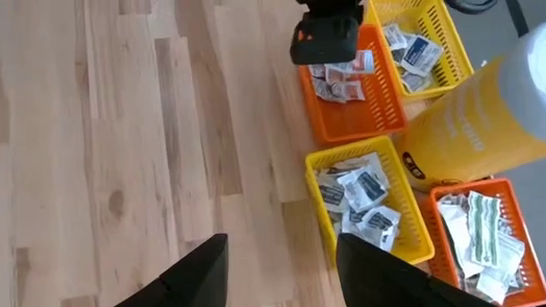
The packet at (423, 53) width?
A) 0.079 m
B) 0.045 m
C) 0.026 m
B
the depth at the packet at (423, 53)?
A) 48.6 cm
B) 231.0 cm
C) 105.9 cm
A
